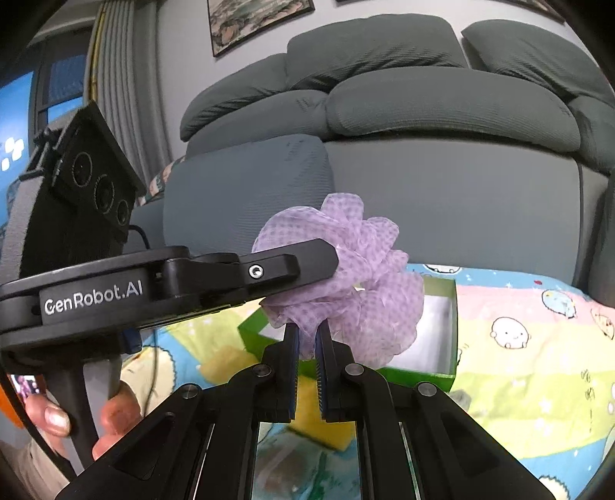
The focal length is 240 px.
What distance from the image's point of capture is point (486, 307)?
313mm

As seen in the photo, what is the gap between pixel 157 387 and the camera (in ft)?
0.87

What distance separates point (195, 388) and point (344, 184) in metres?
0.57

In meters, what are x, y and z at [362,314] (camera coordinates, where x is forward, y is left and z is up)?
(0.135, -0.034, -0.029)

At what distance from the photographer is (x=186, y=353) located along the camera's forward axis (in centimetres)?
32.6

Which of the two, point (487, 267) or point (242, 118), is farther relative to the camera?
point (242, 118)

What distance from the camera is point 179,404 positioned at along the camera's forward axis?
5.9 cm

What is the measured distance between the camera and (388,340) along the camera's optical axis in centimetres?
13.7

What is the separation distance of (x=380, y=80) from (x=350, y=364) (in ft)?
1.92

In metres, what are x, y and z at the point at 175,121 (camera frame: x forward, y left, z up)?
(1.086, 0.777, 0.860)

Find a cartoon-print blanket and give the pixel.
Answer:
[530, 346]

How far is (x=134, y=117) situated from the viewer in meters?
0.94

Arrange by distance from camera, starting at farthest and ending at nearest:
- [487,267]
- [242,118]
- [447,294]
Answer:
[242,118] → [487,267] → [447,294]

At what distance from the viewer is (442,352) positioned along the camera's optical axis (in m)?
0.26

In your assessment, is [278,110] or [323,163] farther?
[278,110]

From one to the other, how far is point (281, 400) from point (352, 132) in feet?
1.90

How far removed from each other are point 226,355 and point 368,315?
24.5 cm

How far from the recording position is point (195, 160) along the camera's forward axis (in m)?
0.67
